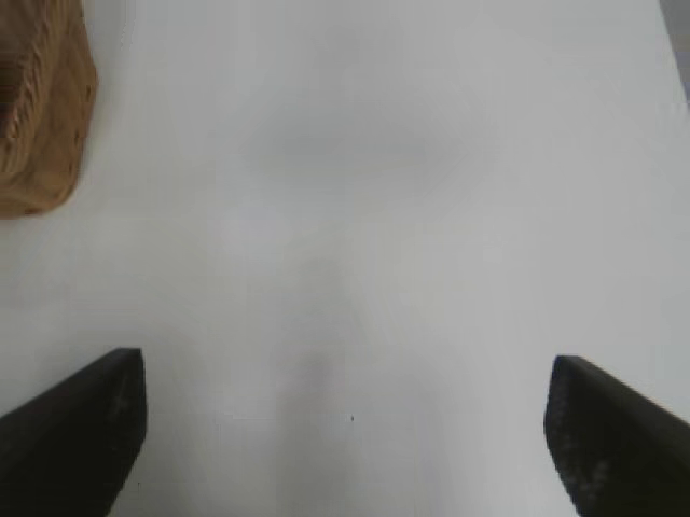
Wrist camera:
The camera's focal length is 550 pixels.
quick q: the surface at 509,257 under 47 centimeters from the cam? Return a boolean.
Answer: true
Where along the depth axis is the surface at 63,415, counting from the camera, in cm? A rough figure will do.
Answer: 9 centimeters
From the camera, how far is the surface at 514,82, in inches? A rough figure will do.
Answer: 16 inches
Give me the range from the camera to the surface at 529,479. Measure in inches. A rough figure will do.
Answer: 12 inches
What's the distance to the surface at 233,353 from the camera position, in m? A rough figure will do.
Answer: 0.33 meters
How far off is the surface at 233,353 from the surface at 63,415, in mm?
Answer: 248 millimeters
